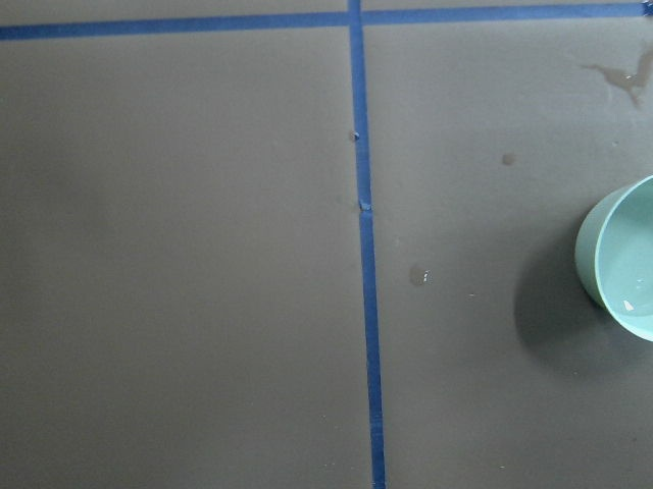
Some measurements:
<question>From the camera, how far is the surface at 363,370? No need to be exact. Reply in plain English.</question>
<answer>About 0.35 meters.</answer>
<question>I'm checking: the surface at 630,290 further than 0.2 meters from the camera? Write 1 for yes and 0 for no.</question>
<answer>1</answer>
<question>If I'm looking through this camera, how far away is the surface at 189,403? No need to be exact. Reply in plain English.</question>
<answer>Its depth is about 0.34 meters.</answer>
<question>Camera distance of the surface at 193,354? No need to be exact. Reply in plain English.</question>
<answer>Maybe 0.34 meters.</answer>
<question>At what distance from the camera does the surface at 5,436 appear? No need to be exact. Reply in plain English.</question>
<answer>The camera is 0.34 meters from the surface at 5,436.</answer>
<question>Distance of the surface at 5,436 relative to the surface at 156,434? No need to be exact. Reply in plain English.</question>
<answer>It's about 0.11 meters.</answer>
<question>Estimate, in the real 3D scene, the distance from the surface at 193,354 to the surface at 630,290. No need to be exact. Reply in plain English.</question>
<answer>approx 0.32 meters</answer>
